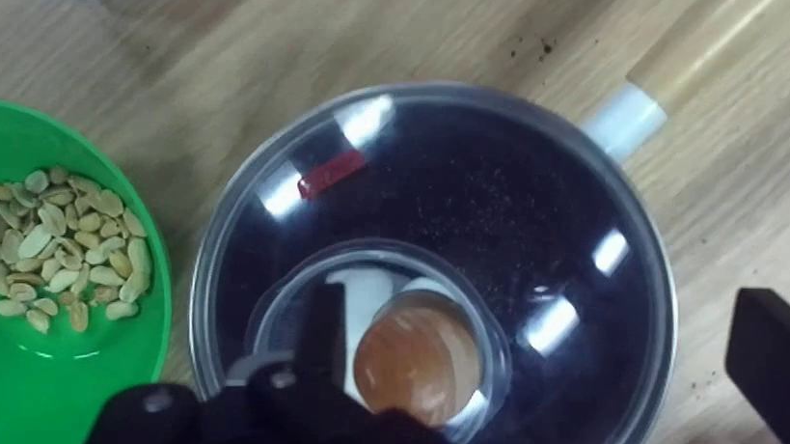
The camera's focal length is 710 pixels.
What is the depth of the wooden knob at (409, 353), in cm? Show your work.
Real size ≈ 3.2 cm
Opposite edges: (360, 341), (478, 371)
Apparent size = √((478 - 360)² + (371 - 341)²) = 122 px
Depth = focal length × real size / apparent size = 710 × 3.2 / 122 = 18.6 cm
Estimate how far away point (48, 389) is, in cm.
31.9
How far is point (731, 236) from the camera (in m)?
0.315
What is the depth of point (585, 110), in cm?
31.0
